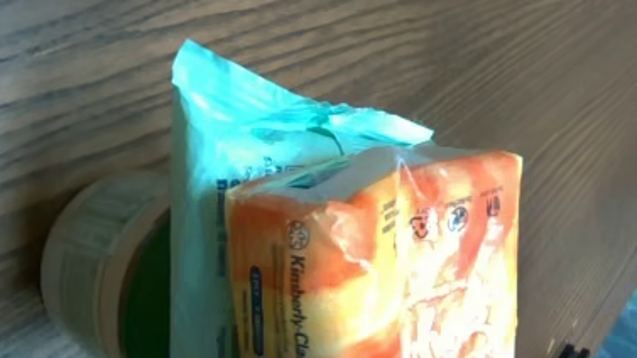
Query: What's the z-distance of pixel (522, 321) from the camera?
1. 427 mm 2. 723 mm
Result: 1.
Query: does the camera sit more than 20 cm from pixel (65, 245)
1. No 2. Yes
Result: 1.
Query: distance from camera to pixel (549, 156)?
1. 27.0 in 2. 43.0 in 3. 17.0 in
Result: 3.
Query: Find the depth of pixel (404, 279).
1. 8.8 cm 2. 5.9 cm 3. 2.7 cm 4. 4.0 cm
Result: 1.
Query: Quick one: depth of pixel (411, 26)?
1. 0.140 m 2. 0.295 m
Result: 2.
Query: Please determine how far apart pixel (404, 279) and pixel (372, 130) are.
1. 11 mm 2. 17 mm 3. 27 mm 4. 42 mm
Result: 4.
